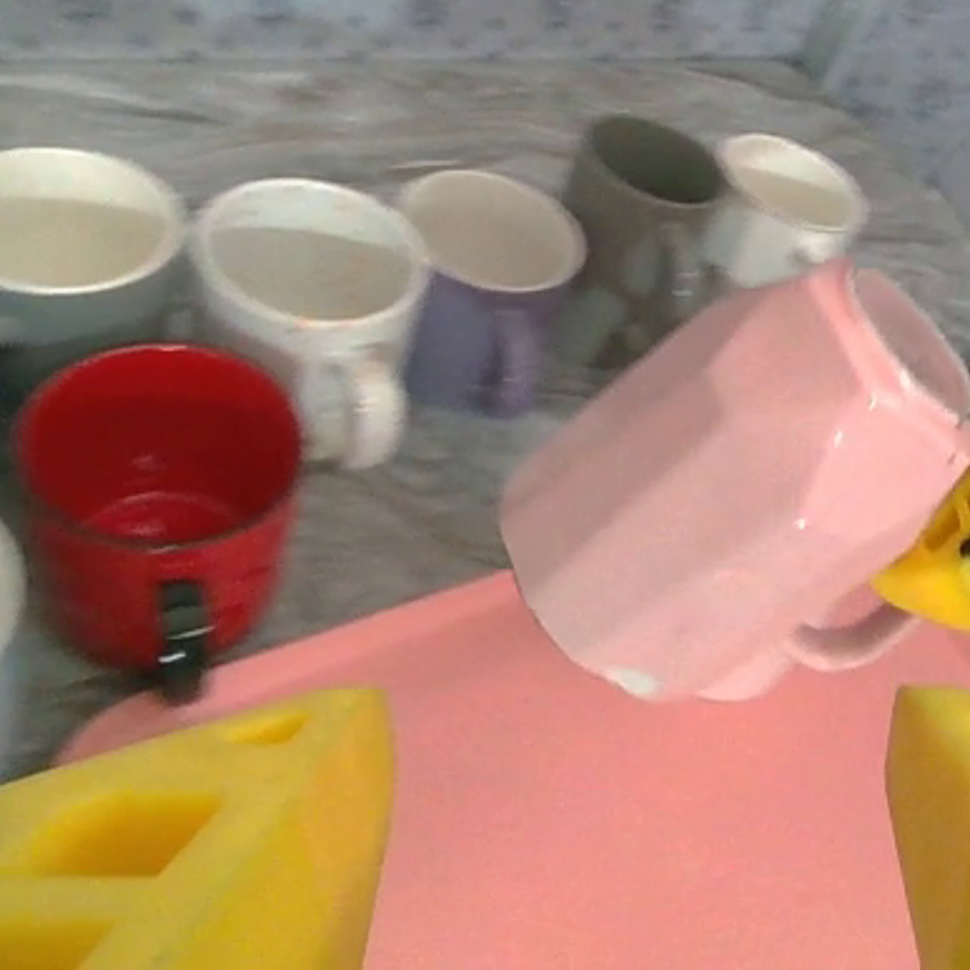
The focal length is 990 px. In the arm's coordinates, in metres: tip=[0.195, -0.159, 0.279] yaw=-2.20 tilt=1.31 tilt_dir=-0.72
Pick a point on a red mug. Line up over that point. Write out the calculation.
Red mug: at (159, 449)
Where the gripper would land: below the picture
Error right in the picture ≈ -0.114 m
Error up in the picture ≈ 0.209 m
Picture right, in the arm's axes = (cos(yaw), sin(yaw)) = (cos(-2.20), sin(-2.20)) = (-0.589, -0.808)
Picture up, in the arm's axes = (-sin(yaw), cos(yaw)) = (0.808, -0.589)
Move = error right · picture right + error up · picture up = -0.114 · (-0.589, -0.808) + 0.209 · (0.808, -0.589) = (0.236, -0.031) m
New position = tip + move = (0.195, -0.159) + (0.236, -0.031) = (0.431, -0.190) m
Length of the move = √(0.236² + (-0.031)²) = 0.238 m
Lined up to begin with (within 0.02 m)? 0.238 ≥ 0.02, so no
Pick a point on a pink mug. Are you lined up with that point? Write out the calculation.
Pink mug: at (700, 530)
Where the gripper would land: below the picture
Error right in the picture ≈ 0.043 m
Error up in the picture ≈ 0.101 m
Picture right, in the arm's axes = (cos(yaw), sin(yaw)) = (cos(-2.20), sin(-2.20)) = (-0.589, -0.808)
Picture up, in the arm's axes = (-sin(yaw), cos(yaw)) = (0.808, -0.589)
Move = error right · picture right + error up · picture up = 0.043 · (-0.589, -0.808) + 0.101 · (0.808, -0.589) = (0.056, -0.094) m
New position = tip + move = (0.195, -0.159) + (0.056, -0.094) = (0.251, -0.253) m
Length of the move = √(0.056² + (-0.094)²) = 0.109 m
Lined up (within 0.02 m)? 0.109 ≥ 0.02, so no
